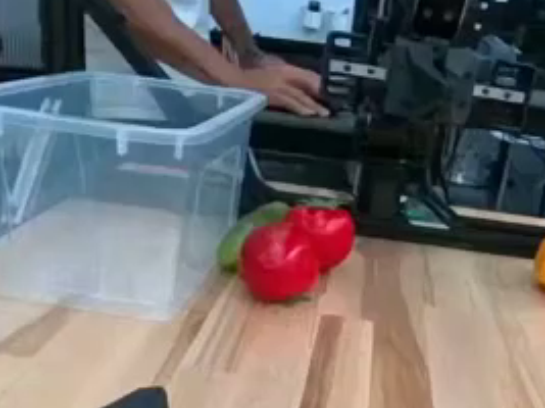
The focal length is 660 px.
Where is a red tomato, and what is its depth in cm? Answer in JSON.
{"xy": [278, 256], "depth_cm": 53.9}
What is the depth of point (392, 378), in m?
0.47
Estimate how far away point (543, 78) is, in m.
1.22
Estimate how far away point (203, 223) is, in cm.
50.5
